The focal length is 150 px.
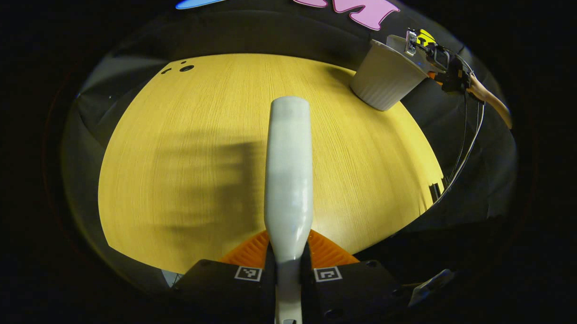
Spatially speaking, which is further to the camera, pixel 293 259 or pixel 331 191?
pixel 331 191

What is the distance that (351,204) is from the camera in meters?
0.252

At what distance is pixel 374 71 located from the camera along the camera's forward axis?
1.064 feet

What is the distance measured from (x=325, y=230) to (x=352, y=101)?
0.417 meters

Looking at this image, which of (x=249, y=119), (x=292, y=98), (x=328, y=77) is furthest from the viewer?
(x=328, y=77)

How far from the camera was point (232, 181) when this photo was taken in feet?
0.730

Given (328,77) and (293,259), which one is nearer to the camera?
(293,259)

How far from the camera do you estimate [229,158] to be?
23.8 centimetres

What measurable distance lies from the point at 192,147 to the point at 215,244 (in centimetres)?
18.8

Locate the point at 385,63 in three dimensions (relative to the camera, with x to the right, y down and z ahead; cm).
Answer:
(27.7, -32.0, 27.6)

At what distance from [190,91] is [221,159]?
25.3 cm

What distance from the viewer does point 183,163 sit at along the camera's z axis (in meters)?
0.213

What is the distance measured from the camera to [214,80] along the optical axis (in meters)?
0.324

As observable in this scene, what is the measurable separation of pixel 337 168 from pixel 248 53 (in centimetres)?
58.9

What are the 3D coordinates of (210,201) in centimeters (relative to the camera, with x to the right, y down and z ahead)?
(-11.7, 6.7, 19.9)

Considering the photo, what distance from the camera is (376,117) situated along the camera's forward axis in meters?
0.409

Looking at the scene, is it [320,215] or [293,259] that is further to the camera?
[320,215]

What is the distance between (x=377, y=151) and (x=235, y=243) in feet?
1.228

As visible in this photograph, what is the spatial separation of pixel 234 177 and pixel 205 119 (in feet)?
0.507

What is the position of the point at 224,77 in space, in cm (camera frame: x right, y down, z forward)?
(-18.0, -27.0, 33.8)

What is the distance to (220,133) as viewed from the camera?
25.6cm

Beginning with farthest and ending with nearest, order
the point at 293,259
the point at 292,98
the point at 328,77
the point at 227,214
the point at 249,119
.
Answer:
the point at 328,77 > the point at 249,119 > the point at 227,214 > the point at 292,98 > the point at 293,259

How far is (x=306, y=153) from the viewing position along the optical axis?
0.404ft
